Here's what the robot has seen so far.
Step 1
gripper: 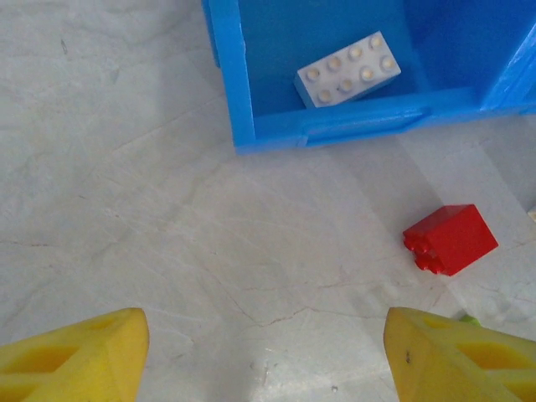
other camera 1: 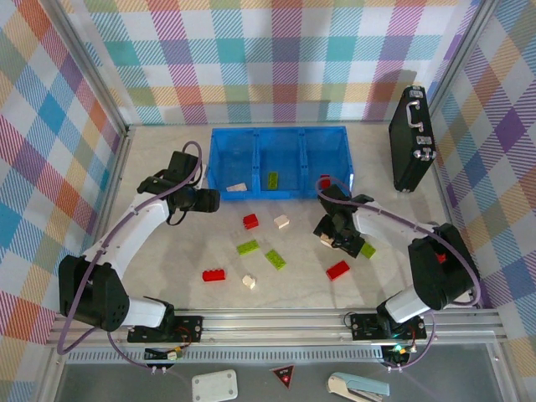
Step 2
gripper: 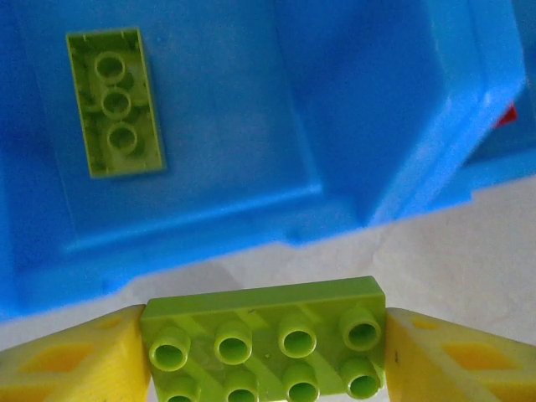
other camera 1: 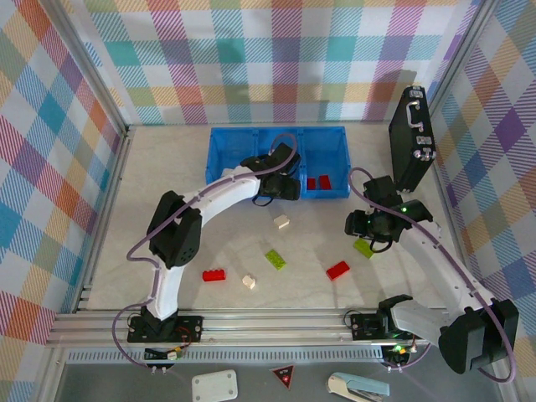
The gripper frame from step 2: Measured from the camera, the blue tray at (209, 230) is 12.6 cm away.
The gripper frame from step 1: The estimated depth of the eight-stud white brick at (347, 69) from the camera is 21.6 cm.
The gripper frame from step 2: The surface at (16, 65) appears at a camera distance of 15.1 cm.
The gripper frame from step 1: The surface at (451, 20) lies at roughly 19.6 cm from the camera.
